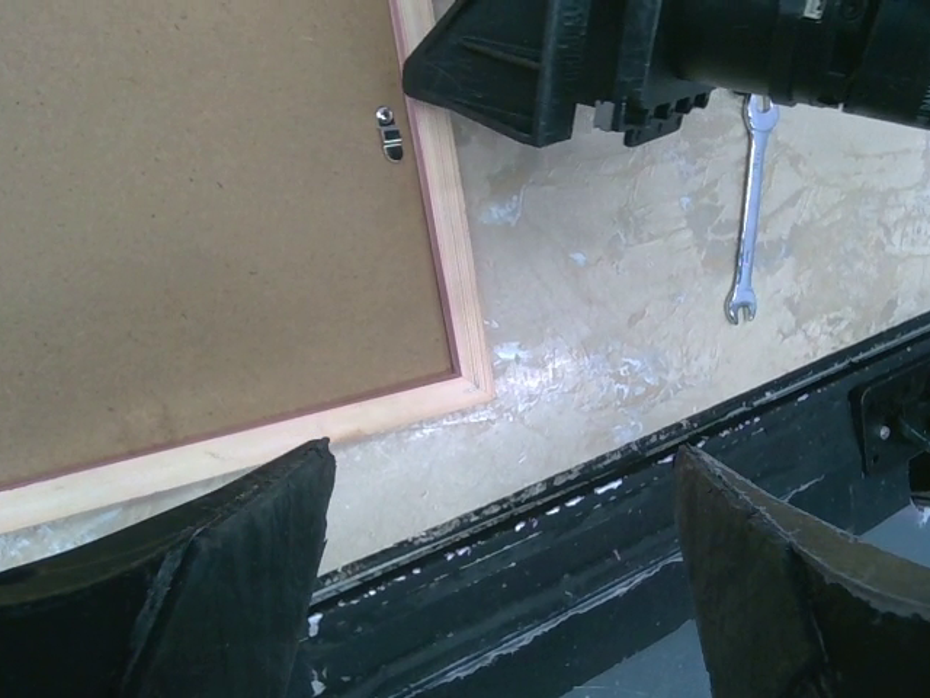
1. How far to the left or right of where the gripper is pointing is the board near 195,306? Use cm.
Left by 12.4 centimeters
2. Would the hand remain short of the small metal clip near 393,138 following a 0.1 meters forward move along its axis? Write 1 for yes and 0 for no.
1
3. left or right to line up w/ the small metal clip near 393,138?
Left
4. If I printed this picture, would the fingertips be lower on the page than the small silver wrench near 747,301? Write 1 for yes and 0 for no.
1
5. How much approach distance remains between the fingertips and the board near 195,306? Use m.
0.093 meters
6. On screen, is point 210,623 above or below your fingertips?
Below
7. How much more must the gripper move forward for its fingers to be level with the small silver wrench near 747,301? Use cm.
19.4 centimeters
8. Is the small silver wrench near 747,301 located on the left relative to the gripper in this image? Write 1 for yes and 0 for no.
0
